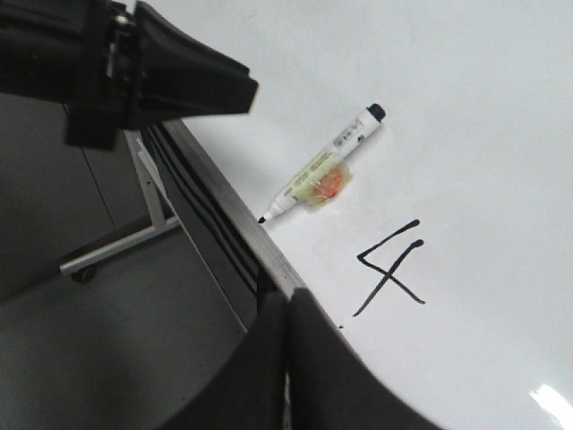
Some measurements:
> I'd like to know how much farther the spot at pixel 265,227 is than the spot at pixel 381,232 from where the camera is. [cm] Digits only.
6.0
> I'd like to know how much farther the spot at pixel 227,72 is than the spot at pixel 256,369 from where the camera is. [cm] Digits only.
15.3
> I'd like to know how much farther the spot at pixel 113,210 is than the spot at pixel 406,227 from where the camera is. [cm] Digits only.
95.5
